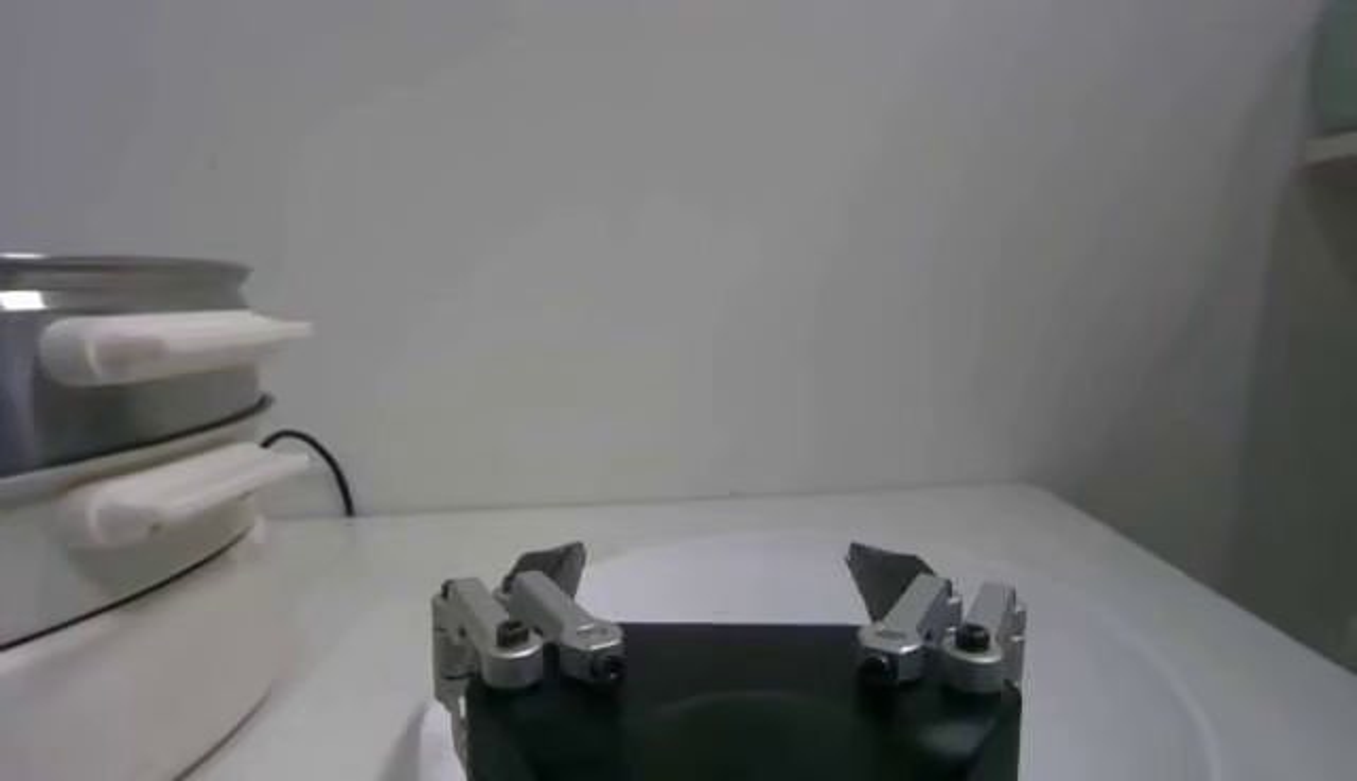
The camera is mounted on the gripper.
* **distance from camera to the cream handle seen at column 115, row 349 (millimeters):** 238
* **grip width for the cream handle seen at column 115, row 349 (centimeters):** 2.4
